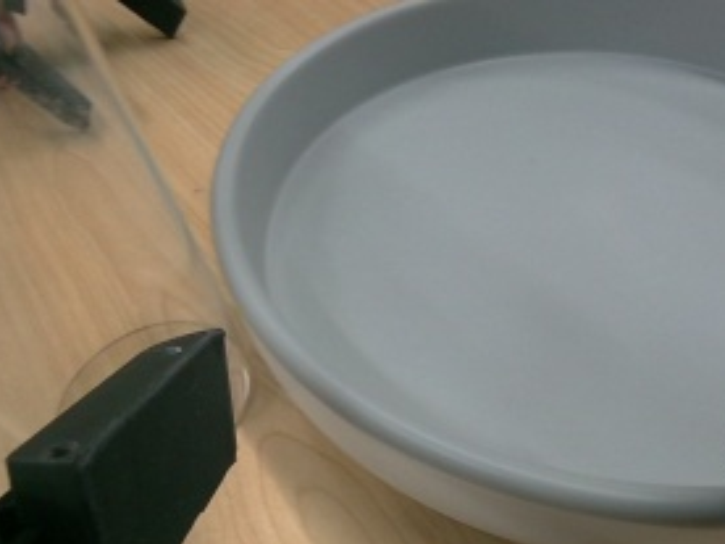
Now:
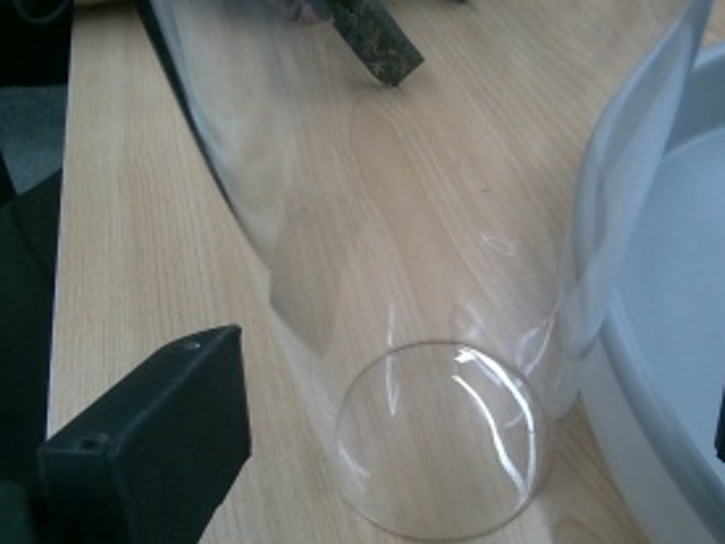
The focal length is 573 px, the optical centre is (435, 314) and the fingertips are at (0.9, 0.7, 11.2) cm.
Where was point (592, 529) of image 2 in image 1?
[292, 434]
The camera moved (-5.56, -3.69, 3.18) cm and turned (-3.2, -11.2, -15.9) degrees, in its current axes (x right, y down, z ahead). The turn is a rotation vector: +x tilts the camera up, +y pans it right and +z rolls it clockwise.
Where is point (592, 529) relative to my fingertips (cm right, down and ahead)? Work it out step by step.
In image 1: (292, 434)
Lens distortion: small
With the camera's turn undone = (292, 434) rotated by (3.2, 11.2, 15.9) degrees = (385, 371)
Shift in x = 385 - 592 = -207 px
Pixels from centre = 385 - 435 = -50 px
Depth = (focal length * move right - pixels from centre * move ahead) / shift = (573 * (-5.56) - (-50) * 3.18) / (-207) = (-3185.88 - (-159)) / (-207) = -3026.88 / (-207) = 14.6 cm
Right of the camera = (x - centre x) * depth / focal length = (592 - 435) * 14.6 / 573 = 4.0 cm
Down from the camera = (y - centre y) * depth / focal length = (529 - 314) * 14.6 / 573 = 5.5 cm
Offset = (right, down, depth) - fingertips = (4.0, 5.5, 14.6) - (0.9, 0.7, 11.2) = (3.1, 4.8, 3.4) cm
Between the fingers? no
